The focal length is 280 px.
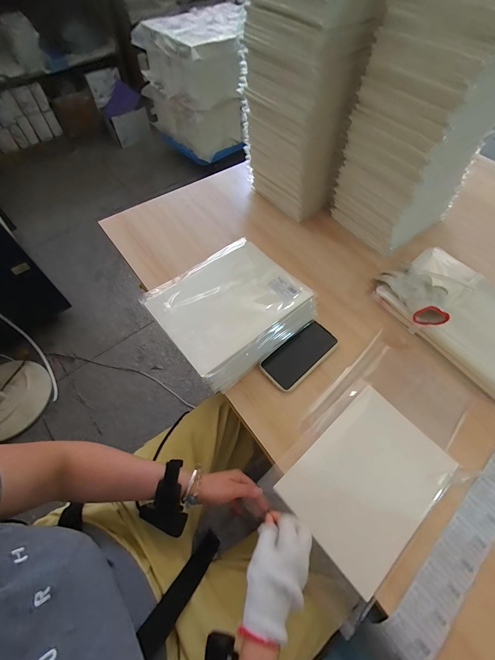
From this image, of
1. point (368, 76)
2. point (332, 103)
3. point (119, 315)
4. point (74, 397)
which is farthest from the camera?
point (119, 315)

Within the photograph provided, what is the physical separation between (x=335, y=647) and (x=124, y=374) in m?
1.240

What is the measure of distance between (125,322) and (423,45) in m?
1.495

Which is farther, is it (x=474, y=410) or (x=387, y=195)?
(x=387, y=195)

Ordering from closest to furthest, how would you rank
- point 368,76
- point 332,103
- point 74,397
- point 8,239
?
point 368,76 → point 332,103 → point 8,239 → point 74,397

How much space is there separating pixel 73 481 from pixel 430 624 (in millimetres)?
519

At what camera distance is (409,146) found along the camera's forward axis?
55.1 cm

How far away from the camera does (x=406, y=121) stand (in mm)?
533

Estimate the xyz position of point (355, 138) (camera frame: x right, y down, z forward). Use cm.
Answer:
(23.9, -42.4, 62.1)

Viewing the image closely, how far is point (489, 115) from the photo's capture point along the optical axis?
0.546 meters

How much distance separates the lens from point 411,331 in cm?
59.9

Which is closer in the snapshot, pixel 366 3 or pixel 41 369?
pixel 366 3

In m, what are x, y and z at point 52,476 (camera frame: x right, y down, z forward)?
(-0.250, 0.188, 0.359)

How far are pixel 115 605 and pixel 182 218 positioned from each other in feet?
3.054

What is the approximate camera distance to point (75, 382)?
1.388 m

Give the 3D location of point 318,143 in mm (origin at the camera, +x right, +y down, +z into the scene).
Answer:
(165, -434, 654)

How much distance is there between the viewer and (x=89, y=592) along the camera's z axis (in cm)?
24.4

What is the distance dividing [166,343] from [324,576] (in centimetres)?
116.8

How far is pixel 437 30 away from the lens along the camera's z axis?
43.7 centimetres

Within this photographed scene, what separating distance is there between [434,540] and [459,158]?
0.748 metres

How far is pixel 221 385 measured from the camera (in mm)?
514

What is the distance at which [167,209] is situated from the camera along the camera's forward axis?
88.6 centimetres
